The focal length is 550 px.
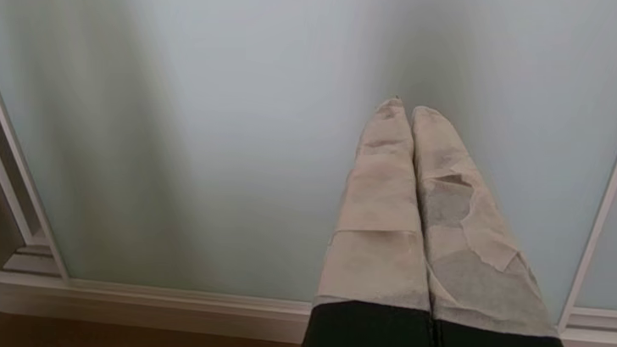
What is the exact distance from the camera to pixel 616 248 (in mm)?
739

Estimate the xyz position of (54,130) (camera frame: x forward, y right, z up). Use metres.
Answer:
(0.785, -0.347, 0.060)

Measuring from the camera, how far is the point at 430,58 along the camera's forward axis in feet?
2.02

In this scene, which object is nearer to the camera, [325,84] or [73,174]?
[325,84]

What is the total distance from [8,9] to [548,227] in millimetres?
747

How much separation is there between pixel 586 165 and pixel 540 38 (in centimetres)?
19.2

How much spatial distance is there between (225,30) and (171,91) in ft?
0.39

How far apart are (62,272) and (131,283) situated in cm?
12.2

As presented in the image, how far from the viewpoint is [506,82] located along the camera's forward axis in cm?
61.6

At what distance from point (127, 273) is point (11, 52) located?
40.9 cm

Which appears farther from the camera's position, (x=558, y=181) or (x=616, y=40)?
(x=558, y=181)

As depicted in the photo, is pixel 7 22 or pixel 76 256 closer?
pixel 7 22

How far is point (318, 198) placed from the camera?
0.78 m

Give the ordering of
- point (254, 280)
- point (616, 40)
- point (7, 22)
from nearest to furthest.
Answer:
point (616, 40) < point (7, 22) < point (254, 280)

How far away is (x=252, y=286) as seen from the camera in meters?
0.92

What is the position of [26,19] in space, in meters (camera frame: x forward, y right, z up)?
(0.681, -0.337, 0.186)

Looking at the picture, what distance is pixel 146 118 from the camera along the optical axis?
2.435 feet

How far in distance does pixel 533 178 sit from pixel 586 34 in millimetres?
204

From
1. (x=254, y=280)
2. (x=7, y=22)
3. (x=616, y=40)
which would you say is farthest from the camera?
(x=254, y=280)

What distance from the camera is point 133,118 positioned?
746mm

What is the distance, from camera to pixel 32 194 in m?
0.88

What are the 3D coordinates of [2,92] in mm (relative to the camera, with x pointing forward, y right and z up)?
(760, -405, 108)

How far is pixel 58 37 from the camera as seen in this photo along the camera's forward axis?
27.14 inches
